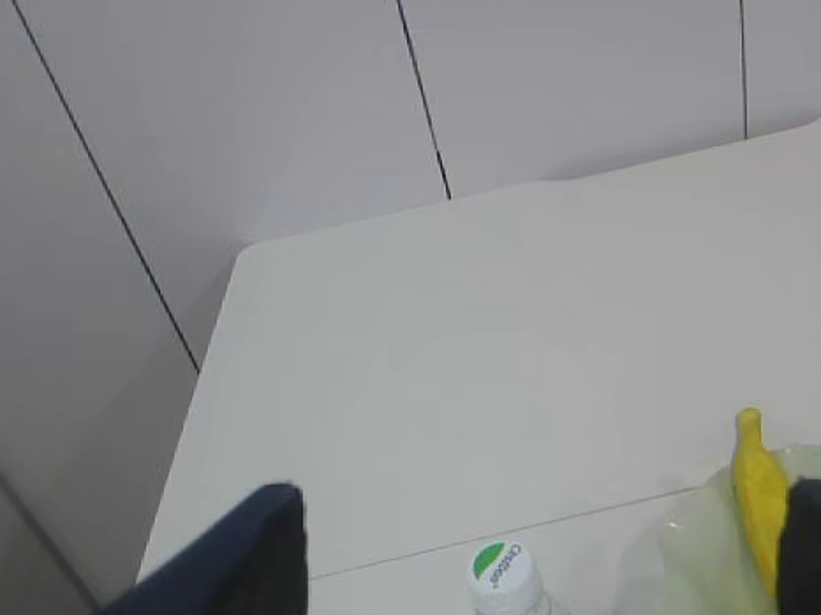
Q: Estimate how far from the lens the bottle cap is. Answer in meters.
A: The camera is 0.379 m from the bottle cap.
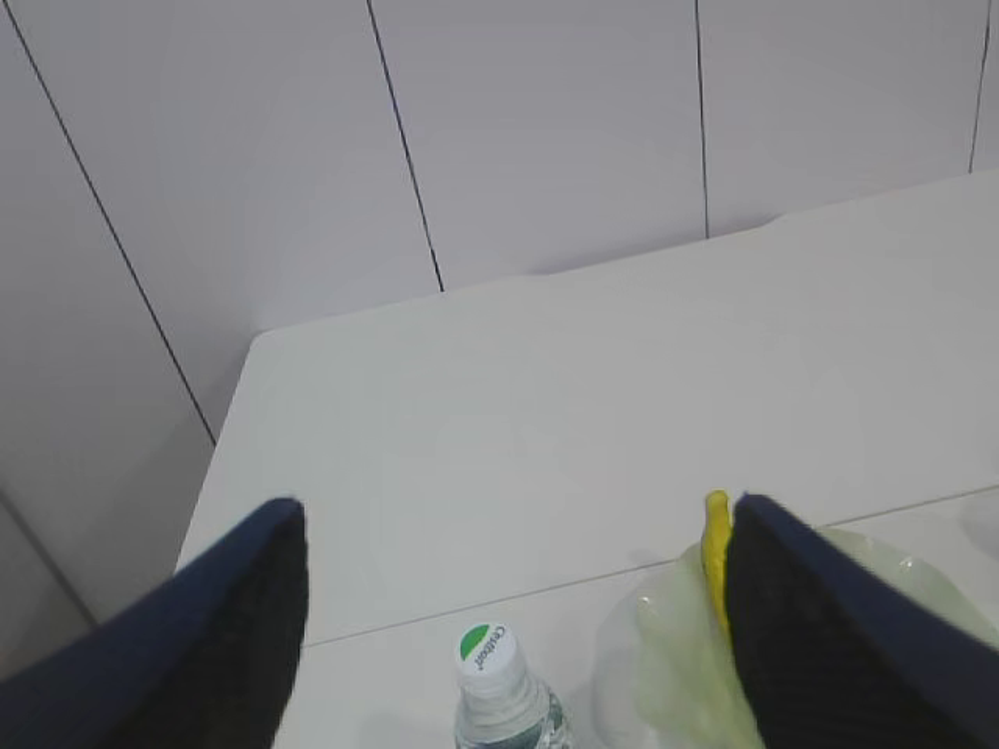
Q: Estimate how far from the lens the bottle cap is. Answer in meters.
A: The camera is 0.357 m from the bottle cap.
